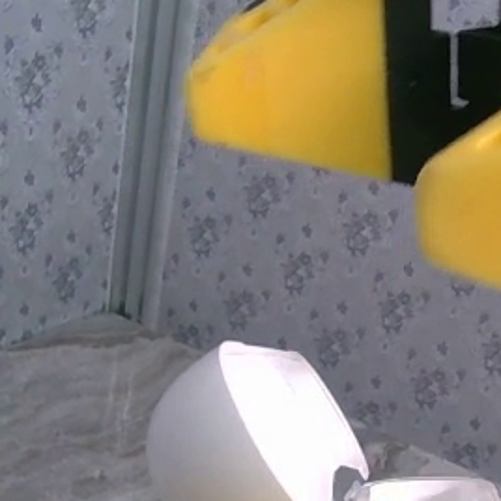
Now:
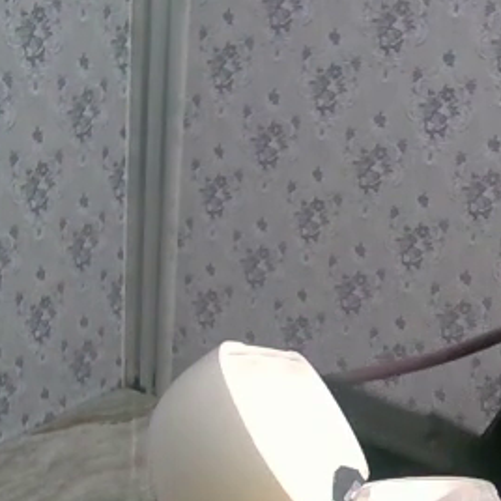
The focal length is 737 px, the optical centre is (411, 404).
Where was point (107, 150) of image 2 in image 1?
[110, 51]
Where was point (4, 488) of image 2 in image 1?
out of view
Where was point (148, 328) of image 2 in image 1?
[139, 251]
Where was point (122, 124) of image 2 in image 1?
[129, 25]
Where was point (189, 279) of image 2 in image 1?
[187, 203]
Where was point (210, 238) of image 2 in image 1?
[213, 160]
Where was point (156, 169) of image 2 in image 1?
[161, 79]
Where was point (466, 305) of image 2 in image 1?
hidden
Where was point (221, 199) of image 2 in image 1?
hidden
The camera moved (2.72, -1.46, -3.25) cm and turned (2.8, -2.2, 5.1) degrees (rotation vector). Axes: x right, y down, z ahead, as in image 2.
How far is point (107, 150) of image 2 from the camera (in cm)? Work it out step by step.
Match in image 1: (110, 51)
Lens distortion: too large to triangulate
Estimated depth ≈ 74.7 cm
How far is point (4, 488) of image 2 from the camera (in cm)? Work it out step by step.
Match in image 1: out of view, so can't triangulate
Estimated depth ≈ 63.3 cm
